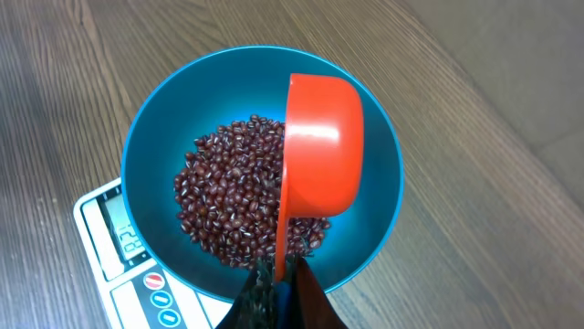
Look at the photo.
[request] What's the depth of the surface at <390, 191> in this frame (millimeters)?
[reply] 184
[request] How far does the camera sit from the surface at <411, 105> (millimeters)?
[reply] 336
[request] Say the depth of the surface at <325, 24>. Report lengths in millimeters.
[reply] 371
[request] In three-dimensional space, how far apart are the surface at <390, 191> and the surface at <325, 24> (millimeters)?
[reply] 269
[request] Can you tell if the surface at <192, 158> is closer to the camera than the surface at <430, 71>? Write 1 for yes and 0 for no.
[reply] 1
[request] Going by depth from the camera, is the surface at <243, 52> the nearer one relative to the surface at <107, 41>? Write 1 for yes and 0 for no.
[reply] 1
